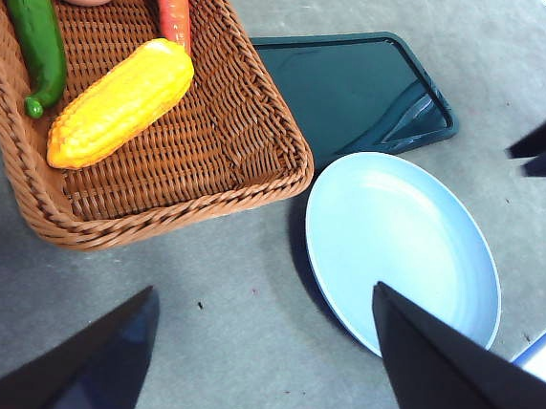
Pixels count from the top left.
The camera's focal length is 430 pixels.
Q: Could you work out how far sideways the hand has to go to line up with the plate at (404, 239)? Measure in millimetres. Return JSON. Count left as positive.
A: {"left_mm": -130}
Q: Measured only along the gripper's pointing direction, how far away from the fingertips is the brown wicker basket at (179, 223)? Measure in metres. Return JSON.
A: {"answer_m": 0.135}
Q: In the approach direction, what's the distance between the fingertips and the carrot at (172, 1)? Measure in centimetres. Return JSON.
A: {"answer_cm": 29.9}
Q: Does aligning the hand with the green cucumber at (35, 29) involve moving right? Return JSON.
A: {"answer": false}
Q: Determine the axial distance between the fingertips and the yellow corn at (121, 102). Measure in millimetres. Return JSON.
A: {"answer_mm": 193}
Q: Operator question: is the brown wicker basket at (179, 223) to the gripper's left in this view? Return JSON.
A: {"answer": true}
